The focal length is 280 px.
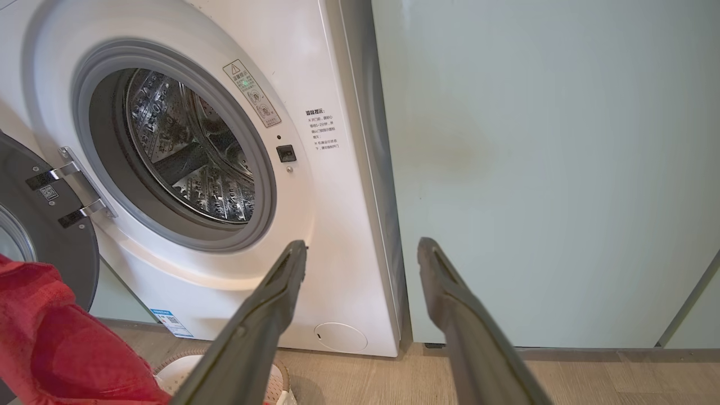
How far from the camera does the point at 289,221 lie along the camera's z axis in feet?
1.443

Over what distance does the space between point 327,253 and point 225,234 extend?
0.213 m

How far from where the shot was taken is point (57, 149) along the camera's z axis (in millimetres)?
446

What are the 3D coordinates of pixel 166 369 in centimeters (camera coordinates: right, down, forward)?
(-37.1, 31.9, 51.8)

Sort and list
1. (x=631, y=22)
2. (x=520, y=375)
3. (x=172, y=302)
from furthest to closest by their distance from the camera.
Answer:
1. (x=172, y=302)
2. (x=631, y=22)
3. (x=520, y=375)

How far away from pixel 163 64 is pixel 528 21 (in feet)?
1.336

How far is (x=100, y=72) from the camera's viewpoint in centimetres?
34.7

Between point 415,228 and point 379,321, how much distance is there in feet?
0.747

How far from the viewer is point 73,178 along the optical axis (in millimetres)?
462

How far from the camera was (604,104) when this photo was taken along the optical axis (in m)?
0.267

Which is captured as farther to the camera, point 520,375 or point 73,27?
point 73,27

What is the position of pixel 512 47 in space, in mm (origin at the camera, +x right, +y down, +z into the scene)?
(147, -150, 255)

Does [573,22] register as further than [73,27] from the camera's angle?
No

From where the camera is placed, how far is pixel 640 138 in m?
0.277

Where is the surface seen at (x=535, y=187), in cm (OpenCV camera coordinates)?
(21.2, -2.1, 32.6)

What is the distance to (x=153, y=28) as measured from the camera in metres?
0.306

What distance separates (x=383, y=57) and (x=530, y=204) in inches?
9.79

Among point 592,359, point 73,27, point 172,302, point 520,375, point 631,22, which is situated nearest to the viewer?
point 520,375

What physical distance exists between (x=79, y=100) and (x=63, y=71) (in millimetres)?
40

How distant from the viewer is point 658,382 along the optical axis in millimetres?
467

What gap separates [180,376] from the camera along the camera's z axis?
21.09 inches

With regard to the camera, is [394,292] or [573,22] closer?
[573,22]

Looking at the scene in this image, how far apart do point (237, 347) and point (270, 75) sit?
0.302 meters
